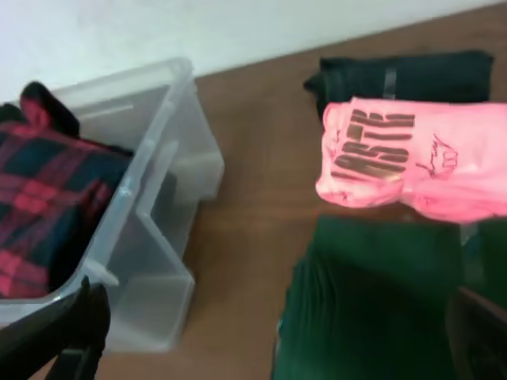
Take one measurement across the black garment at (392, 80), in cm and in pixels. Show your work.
Real size ≈ 22.0 cm
Endpoints: (306, 89), (492, 71)
Size in pixels = √((492 - 306)² + (89 - 71)²) = 187 px
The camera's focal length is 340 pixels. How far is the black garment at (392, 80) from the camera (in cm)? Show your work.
Depth = focal length × real size / size in pixels = 340 × 22.0 / 187 = 40.0 cm
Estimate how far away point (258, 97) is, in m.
0.520
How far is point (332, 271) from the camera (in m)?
0.247
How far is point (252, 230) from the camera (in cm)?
35.6
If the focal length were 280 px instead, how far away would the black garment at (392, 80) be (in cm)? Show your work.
Depth = focal length × real size / size in pixels = 280 × 22.0 / 187 = 32.9 cm
